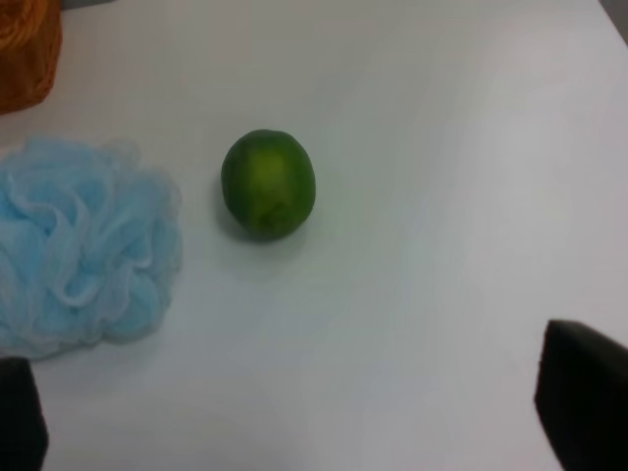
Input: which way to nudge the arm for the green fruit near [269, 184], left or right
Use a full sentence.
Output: Relative to the gripper, the green fruit near [269, 184] is on the left.
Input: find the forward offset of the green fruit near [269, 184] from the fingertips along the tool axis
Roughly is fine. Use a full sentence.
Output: The forward offset of the green fruit near [269, 184] from the gripper's fingertips along the tool axis is 18cm.
